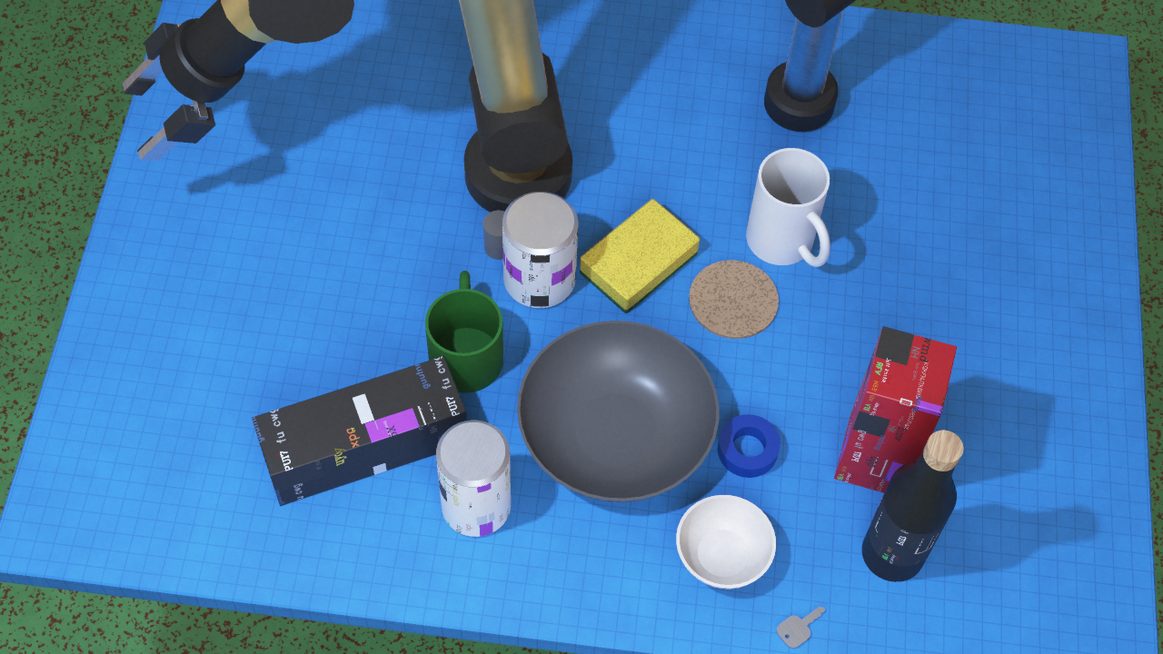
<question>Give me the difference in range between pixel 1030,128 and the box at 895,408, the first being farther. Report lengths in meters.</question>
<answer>0.37 meters</answer>
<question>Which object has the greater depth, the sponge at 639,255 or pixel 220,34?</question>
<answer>the sponge at 639,255</answer>
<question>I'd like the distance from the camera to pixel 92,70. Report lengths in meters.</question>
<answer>2.97 meters</answer>
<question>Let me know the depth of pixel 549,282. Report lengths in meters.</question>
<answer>1.69 meters</answer>
